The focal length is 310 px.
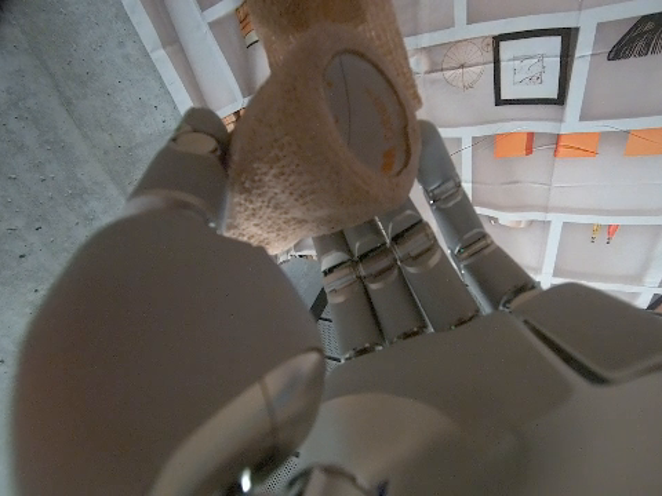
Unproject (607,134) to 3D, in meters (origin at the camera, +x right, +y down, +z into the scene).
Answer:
(0.440, -0.166, 0.443)

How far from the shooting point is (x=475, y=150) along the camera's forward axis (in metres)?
0.55

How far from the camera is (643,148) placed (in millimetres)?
431

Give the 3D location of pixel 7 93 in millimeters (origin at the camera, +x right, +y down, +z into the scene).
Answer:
(-575, -256, 634)

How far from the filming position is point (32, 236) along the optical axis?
677 millimetres

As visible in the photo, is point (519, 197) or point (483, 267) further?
point (519, 197)

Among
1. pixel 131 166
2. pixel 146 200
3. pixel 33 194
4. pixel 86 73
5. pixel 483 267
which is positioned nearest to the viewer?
pixel 146 200

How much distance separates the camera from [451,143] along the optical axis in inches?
22.05

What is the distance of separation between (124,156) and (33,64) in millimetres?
204

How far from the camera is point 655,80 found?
0.39 metres

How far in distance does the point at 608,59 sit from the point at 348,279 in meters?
0.54

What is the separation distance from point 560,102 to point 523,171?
115 millimetres

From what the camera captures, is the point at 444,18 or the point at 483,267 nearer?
the point at 483,267

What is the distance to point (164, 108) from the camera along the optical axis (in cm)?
89.4

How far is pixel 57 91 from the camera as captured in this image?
0.69 metres

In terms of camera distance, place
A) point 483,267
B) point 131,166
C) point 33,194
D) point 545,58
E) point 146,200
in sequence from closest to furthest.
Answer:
1. point 146,200
2. point 483,267
3. point 545,58
4. point 33,194
5. point 131,166

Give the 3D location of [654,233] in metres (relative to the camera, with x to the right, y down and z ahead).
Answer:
(0.576, -0.024, 0.483)

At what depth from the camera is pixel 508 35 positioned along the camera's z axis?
445mm

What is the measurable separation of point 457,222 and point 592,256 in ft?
2.11

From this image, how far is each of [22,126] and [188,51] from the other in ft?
1.08

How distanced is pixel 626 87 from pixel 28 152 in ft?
3.39

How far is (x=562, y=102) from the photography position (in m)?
0.45
